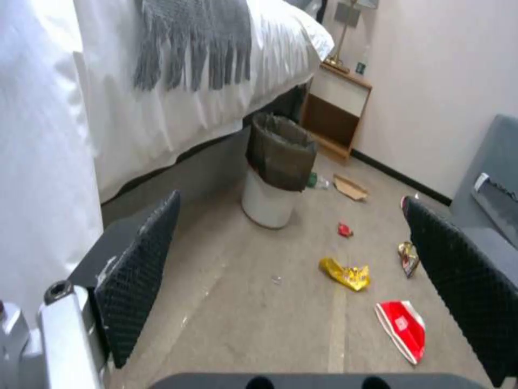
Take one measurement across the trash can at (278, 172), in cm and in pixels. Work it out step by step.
Physical size ≈ 20.7 cm
Endpoints: (248, 167), (308, 177)
Size in the image = √((308 − 248)² + (177 − 167)²) = 61 px
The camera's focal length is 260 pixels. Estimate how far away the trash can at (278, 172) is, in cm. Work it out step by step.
Distance = focal length × physical size ÷ size in the image = 260 × 20.7 ÷ 61 = 88.2 cm
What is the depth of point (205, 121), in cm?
64.8
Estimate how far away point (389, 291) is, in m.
0.932
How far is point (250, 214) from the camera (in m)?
0.959
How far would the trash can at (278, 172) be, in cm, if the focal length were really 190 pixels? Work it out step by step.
Distance = focal length × physical size ÷ size in the image = 190 × 20.7 ÷ 61 = 64.5 cm
